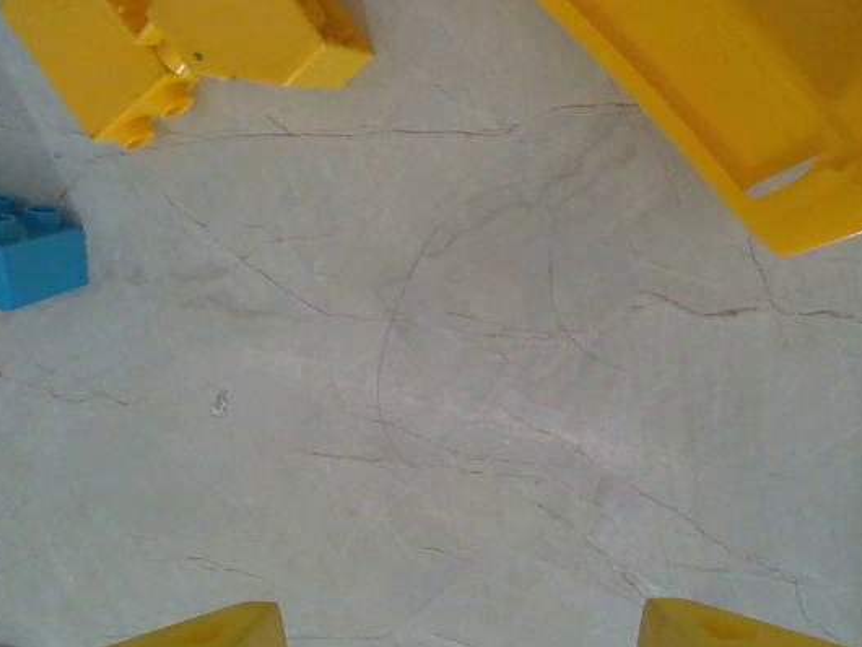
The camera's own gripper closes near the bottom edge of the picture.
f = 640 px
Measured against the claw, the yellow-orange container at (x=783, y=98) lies right.
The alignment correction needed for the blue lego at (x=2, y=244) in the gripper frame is 12.4 cm left and 3.2 cm up.
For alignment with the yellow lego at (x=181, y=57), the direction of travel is left.
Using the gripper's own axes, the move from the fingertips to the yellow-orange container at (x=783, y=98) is 5.5 cm right, 7.0 cm up and 5.1 cm forward.
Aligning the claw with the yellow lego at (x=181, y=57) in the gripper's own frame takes 6.1 cm left and 7.7 cm up.
